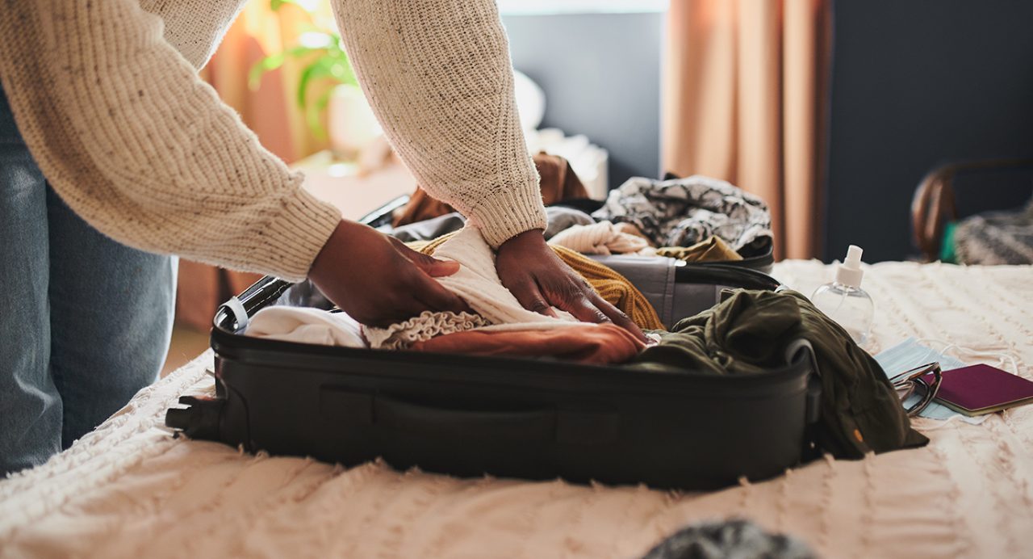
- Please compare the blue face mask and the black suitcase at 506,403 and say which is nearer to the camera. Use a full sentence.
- Of the black suitcase at 506,403 and the blue face mask, the one nearer the lens is the black suitcase.
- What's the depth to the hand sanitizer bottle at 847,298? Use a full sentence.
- The z-distance from the camera to the hand sanitizer bottle at 847,298 is 1.342 m.
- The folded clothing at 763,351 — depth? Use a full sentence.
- The range from the camera to the folded clothing at 763,351 is 0.980 m.
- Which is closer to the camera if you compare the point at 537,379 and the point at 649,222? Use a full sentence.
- When the point at 537,379 and the point at 649,222 are compared by distance to the camera, the closer is the point at 537,379.
